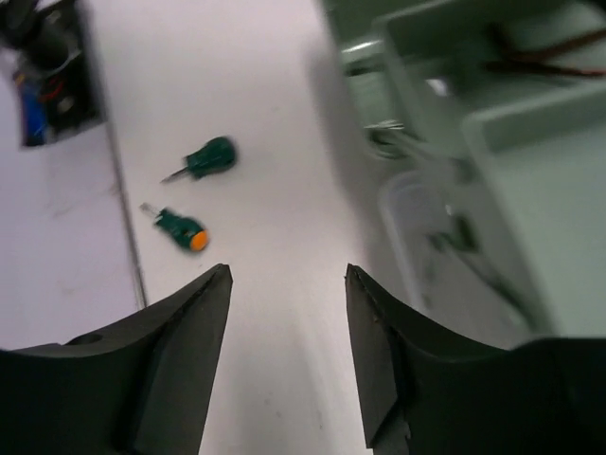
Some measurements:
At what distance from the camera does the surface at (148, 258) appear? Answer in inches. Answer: It's 16.3 inches away.
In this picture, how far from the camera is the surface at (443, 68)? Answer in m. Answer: Around 0.276 meters.
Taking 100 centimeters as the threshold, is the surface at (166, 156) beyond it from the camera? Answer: No.
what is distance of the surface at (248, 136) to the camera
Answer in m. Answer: Close to 0.433 meters.
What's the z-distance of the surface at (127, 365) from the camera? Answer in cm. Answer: Roughly 6.4 centimeters from the viewpoint.
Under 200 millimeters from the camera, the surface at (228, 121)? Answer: No.
